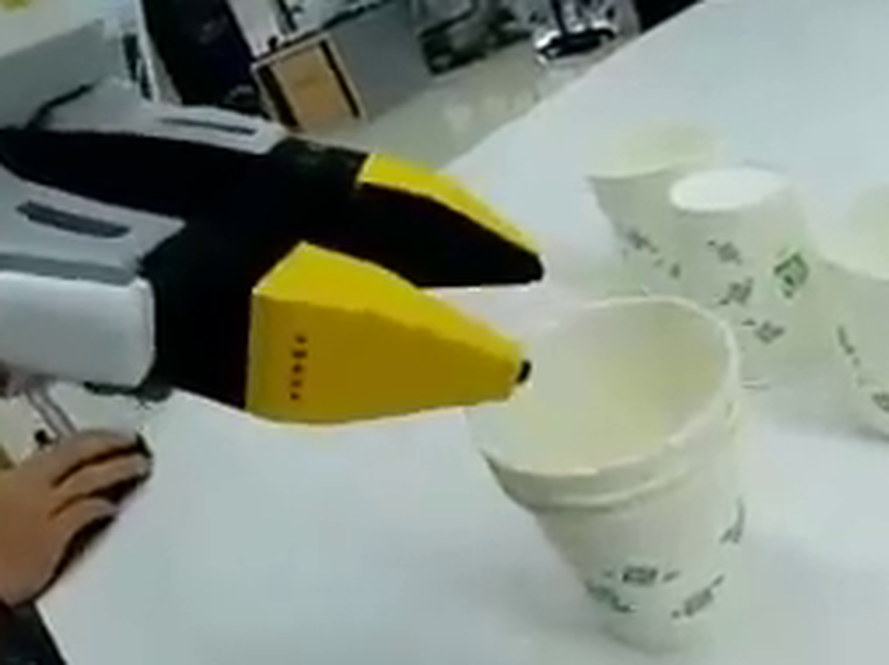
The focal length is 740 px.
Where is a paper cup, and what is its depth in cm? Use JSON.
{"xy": [628, 540], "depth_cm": 19.6}
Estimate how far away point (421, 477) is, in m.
0.35
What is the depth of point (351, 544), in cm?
33.5
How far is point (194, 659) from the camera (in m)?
0.31
